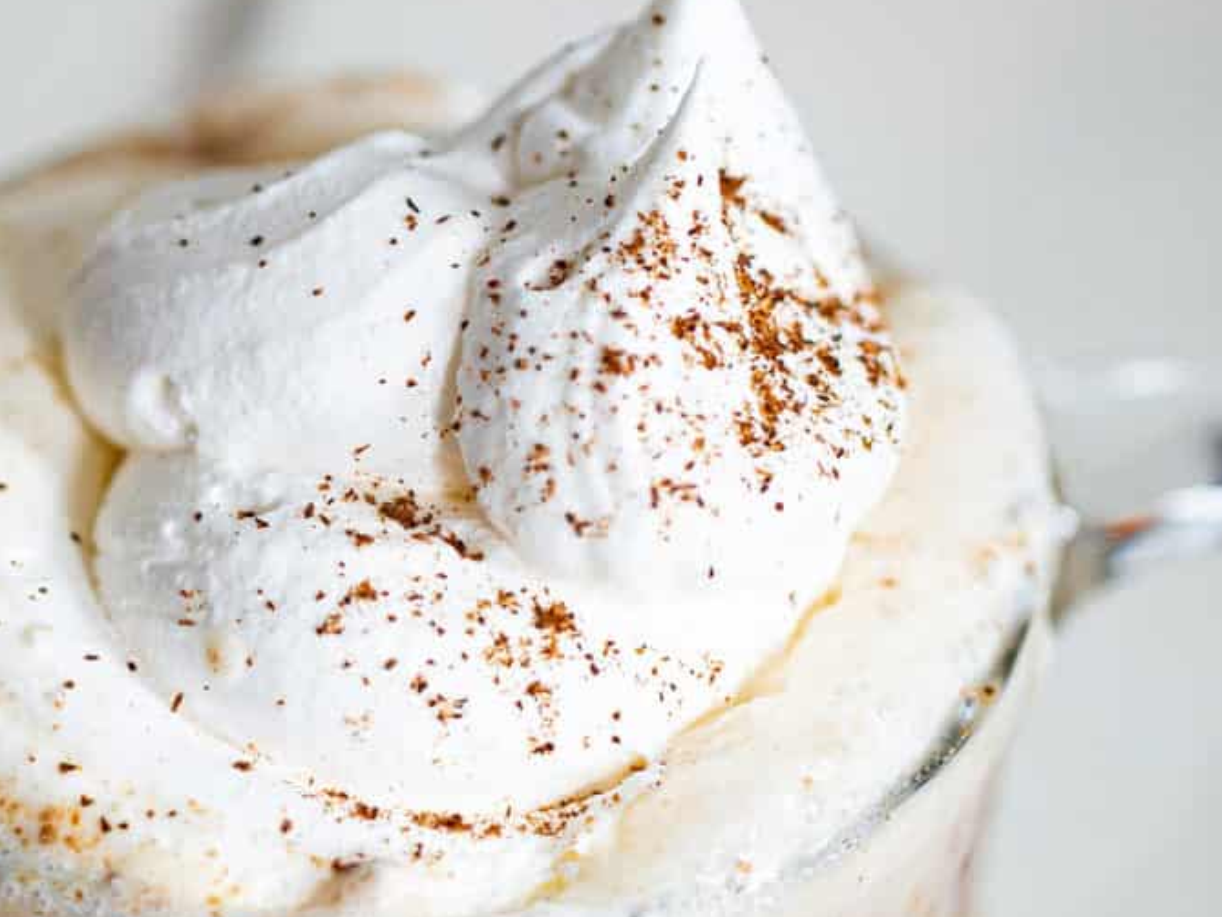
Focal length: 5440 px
- required jaw opening for the whipped cream swirl at (x=490, y=426): 5.2cm.
- true distance the creamy latte drink at (x=388, y=892) to the whipped cream swirl at (x=490, y=426): 3.0cm.
